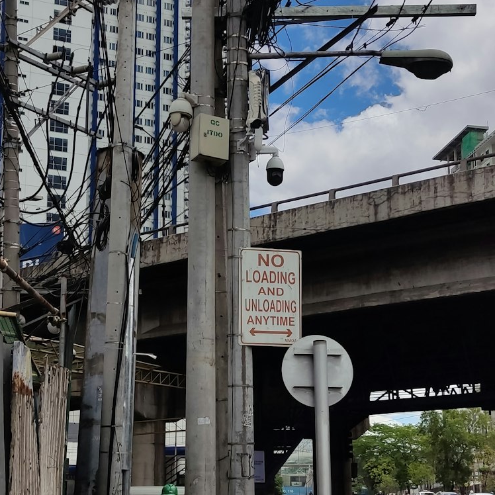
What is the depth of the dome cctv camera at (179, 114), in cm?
763.3
